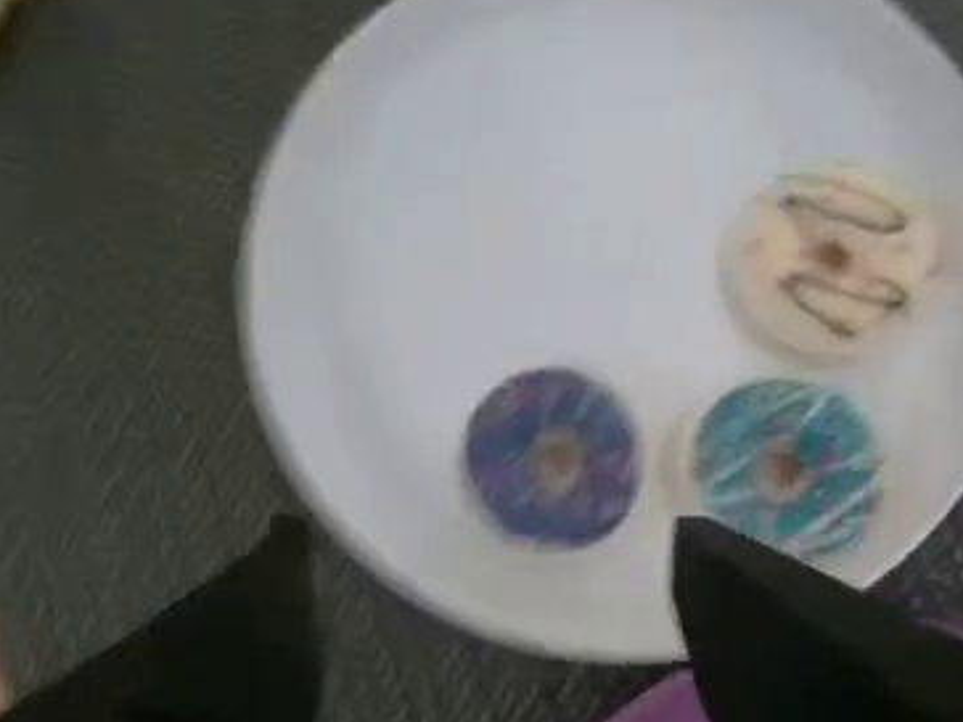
Set the gripper width for the blue sprinkle donut at 551,435: how wide is it, in cm? Return JSON.

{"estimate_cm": 4.4}

Can you tell how far the blue sprinkle donut at 551,435 is from the camera, in cm? Return JSON.

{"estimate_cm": 21.8}

